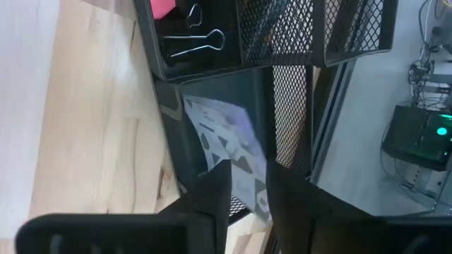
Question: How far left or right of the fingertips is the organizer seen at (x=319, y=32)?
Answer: Right: 0.030 metres.

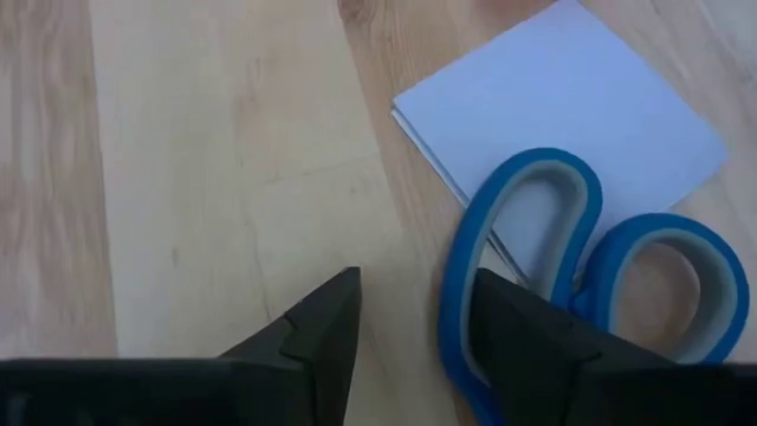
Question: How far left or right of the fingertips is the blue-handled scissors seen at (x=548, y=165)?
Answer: Right: 0.033 metres.

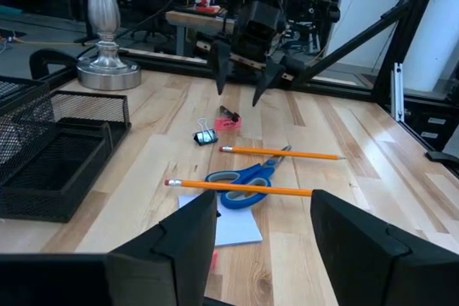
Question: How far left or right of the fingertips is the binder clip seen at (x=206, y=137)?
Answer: Left: 0.065 metres.

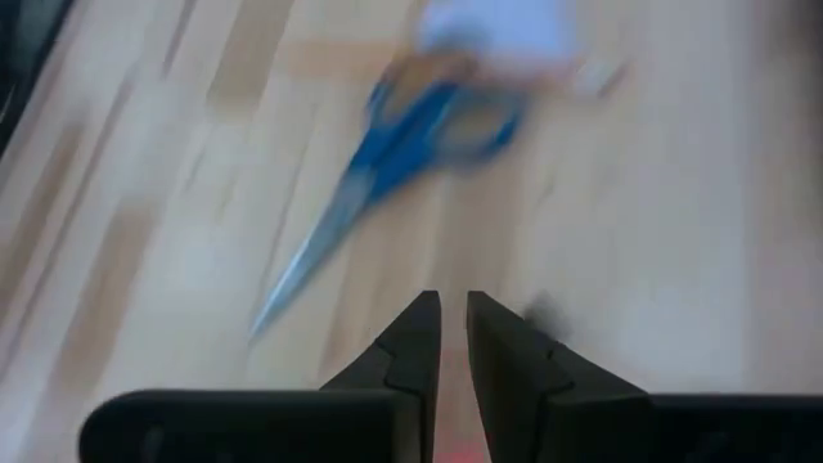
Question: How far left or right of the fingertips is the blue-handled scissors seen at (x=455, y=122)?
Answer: Right: 0.012 metres.

